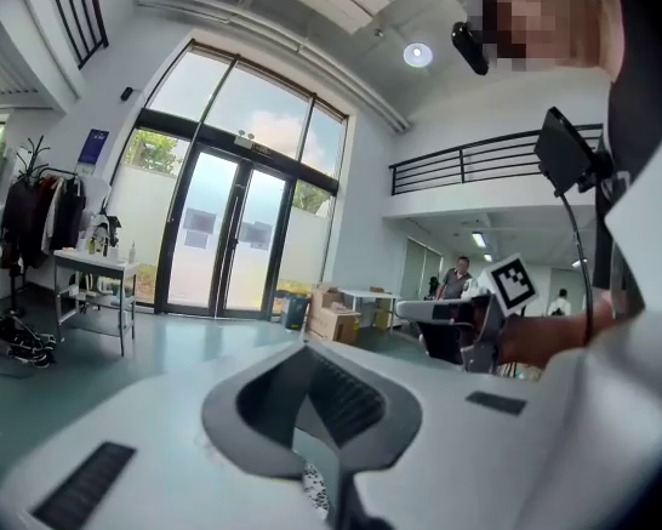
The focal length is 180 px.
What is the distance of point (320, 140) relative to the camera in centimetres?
315.6

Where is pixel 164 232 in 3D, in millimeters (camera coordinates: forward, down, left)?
(1736, -391, 2086)

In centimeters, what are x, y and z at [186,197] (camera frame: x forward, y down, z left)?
(188.3, -89.2, 190.1)

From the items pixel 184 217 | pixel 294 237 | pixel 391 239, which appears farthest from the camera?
pixel 391 239

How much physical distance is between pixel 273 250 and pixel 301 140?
207.6 centimetres

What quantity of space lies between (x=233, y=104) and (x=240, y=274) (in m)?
2.747

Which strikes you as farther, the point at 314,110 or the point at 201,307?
the point at 314,110

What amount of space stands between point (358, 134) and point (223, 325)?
427.7 centimetres

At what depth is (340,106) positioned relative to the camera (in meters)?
3.174

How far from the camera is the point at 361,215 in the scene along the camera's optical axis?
3535 mm

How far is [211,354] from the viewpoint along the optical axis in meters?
1.508

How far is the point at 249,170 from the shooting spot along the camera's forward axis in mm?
2372

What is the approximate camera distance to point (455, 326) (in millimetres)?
218

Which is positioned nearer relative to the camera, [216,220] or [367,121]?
[216,220]

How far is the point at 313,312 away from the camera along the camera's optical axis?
2798 mm

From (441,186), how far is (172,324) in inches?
186.86

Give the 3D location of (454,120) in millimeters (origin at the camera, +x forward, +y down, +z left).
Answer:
(2893, -2947, -2695)

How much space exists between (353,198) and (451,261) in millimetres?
6305

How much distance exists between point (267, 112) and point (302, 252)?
2.565 metres

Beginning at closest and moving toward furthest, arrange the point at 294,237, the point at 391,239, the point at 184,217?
the point at 184,217 < the point at 294,237 < the point at 391,239

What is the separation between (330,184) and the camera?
10.819 ft

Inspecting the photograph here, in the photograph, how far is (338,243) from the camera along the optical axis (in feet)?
10.562

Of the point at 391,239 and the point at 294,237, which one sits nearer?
the point at 294,237
